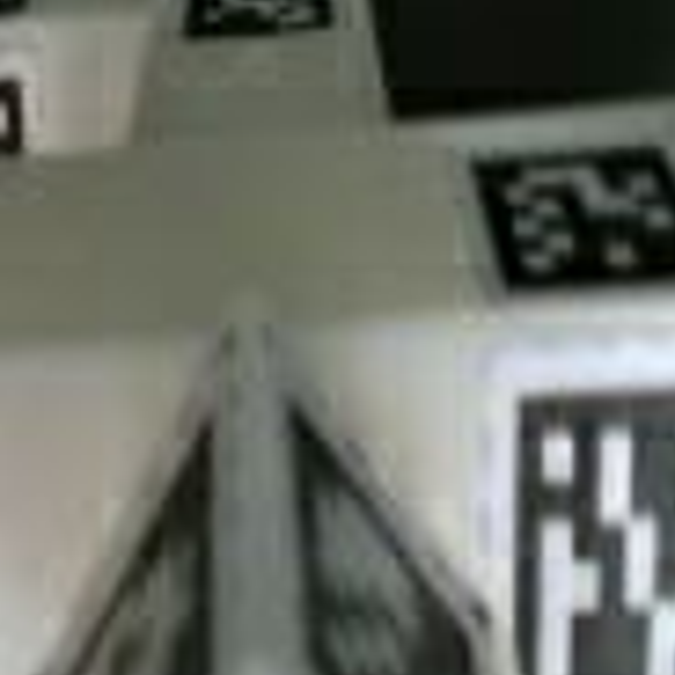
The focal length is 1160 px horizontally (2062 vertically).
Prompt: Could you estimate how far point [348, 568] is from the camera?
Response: 8.4 cm.

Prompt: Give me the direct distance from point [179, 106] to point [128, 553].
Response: 4.9 cm.

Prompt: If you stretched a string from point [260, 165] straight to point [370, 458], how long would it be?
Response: 2.8 cm.

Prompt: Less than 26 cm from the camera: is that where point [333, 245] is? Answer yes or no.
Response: Yes.

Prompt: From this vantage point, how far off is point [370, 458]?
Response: 10.5 cm.

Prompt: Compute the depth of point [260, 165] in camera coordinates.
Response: 12.4 cm.

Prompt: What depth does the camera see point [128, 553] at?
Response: 9.4 cm.

